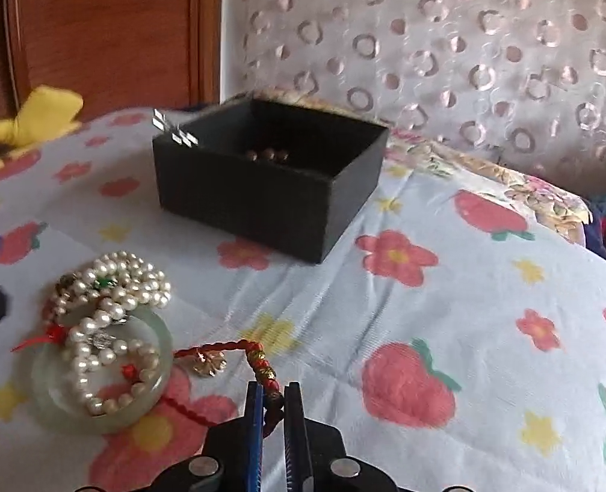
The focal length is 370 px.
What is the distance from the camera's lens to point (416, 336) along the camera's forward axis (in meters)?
0.185

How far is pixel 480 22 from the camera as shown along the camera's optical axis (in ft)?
4.899

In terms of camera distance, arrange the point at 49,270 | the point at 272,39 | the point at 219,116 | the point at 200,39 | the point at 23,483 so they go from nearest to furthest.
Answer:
the point at 23,483, the point at 49,270, the point at 219,116, the point at 200,39, the point at 272,39

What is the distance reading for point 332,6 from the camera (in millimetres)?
1756

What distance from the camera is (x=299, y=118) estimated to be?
0.991 feet

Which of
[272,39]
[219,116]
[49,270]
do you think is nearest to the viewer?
[49,270]

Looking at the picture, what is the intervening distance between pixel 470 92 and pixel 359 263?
1.928 meters

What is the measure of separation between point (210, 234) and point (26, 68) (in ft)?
2.724

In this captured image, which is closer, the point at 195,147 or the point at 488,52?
the point at 195,147

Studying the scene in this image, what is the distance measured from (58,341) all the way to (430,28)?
6.785ft

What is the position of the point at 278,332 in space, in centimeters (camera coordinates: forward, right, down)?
(17.8, -1.2, 4.2)

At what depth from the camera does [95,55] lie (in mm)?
826

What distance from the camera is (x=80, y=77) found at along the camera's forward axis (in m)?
0.805

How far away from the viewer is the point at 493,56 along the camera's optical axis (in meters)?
1.563

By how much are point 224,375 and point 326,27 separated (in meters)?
2.140

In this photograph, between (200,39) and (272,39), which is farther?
(272,39)

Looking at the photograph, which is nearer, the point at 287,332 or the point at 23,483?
the point at 23,483

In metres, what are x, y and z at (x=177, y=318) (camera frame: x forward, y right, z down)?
(0.178, -0.064, 0.036)

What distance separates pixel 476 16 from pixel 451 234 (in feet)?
6.143

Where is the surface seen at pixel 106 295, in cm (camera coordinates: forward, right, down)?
(16.5, -9.7, 2.2)

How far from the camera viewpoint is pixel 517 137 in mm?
1724

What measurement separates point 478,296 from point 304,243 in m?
0.116

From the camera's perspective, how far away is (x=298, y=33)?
1.916 metres
